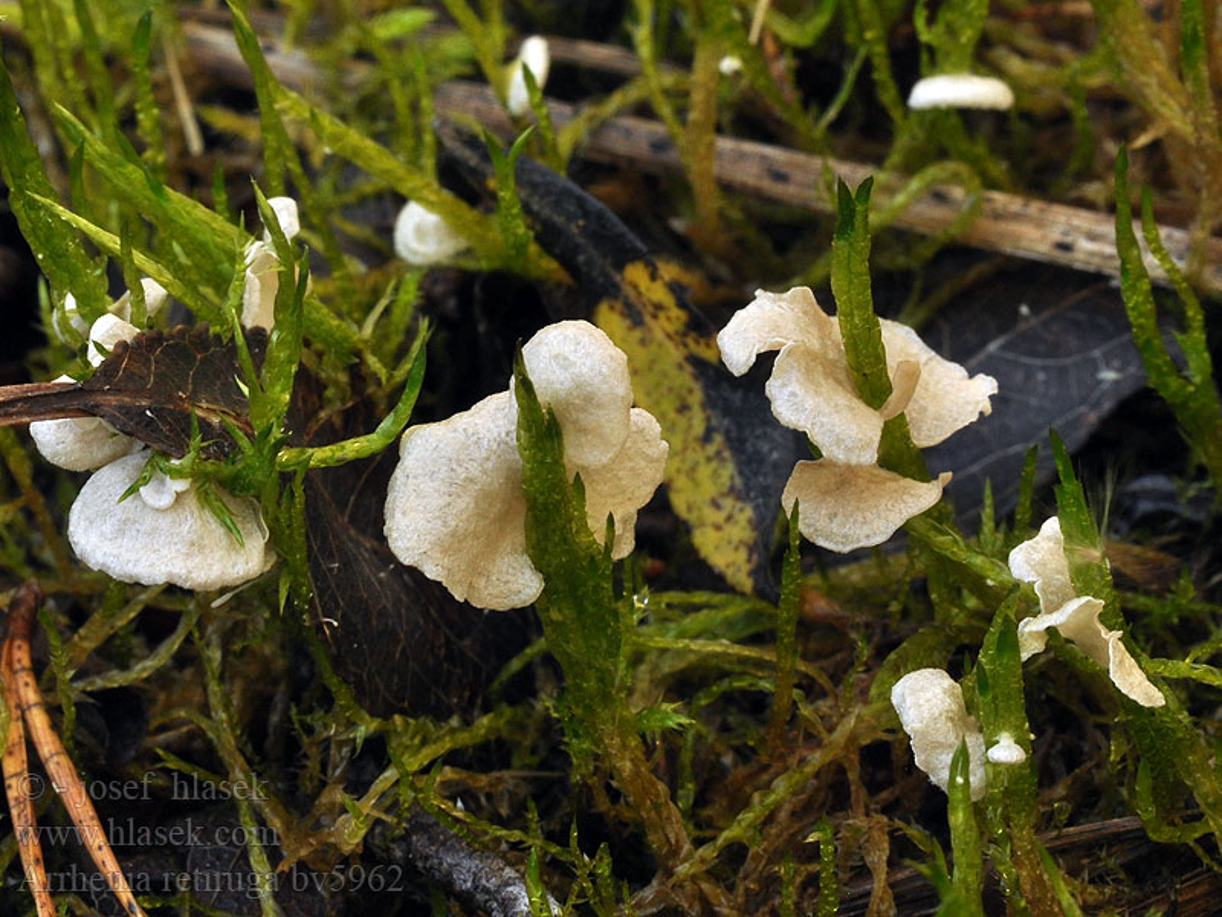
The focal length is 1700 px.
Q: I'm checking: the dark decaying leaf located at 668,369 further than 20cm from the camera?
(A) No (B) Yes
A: A
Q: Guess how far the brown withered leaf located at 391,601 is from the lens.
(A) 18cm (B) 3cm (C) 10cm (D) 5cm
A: C
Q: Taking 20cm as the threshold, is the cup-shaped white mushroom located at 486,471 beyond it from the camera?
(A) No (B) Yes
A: A
